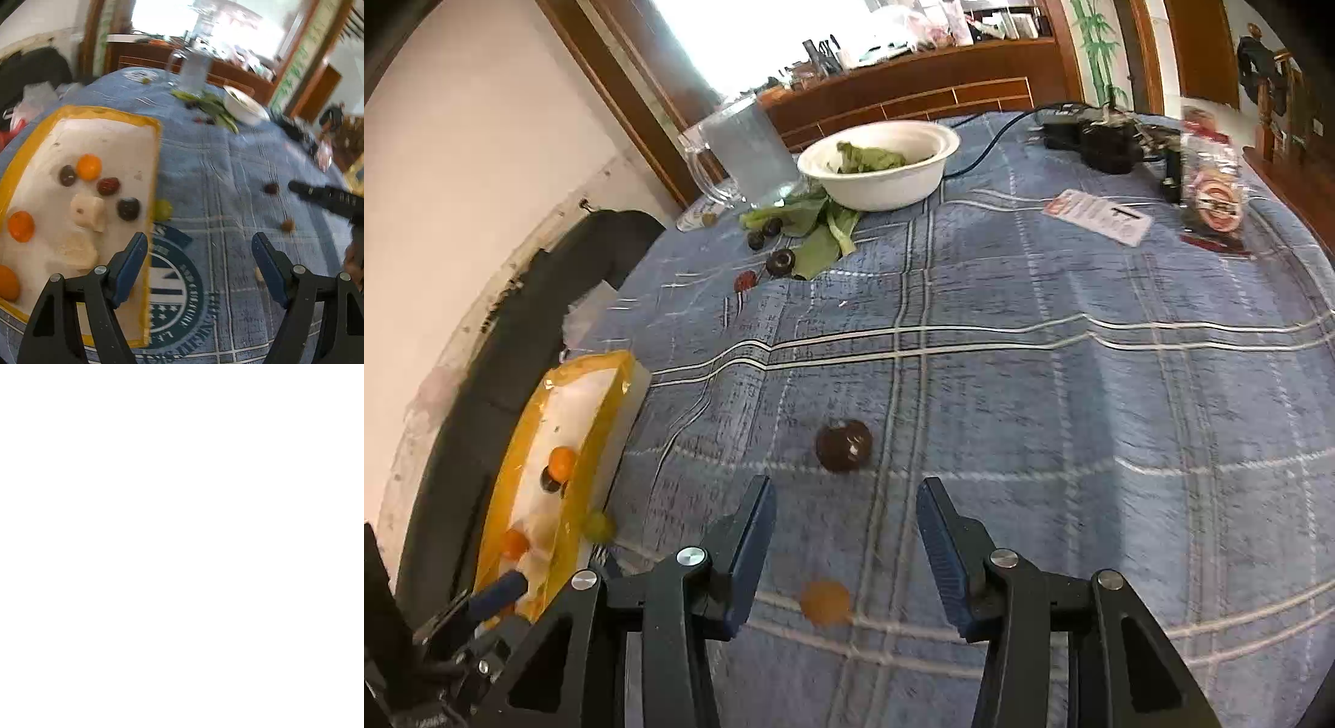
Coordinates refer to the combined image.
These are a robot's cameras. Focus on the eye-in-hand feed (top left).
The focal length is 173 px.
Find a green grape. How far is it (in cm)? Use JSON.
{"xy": [162, 210], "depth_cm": 18.4}
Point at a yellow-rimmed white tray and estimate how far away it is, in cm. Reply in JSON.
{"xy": [106, 111], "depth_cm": 23.3}
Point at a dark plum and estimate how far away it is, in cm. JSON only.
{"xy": [271, 187], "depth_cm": 27.9}
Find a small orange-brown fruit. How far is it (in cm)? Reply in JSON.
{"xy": [287, 224], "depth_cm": 23.4}
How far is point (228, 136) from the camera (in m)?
0.34
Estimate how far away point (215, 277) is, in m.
0.17
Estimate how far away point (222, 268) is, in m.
0.17
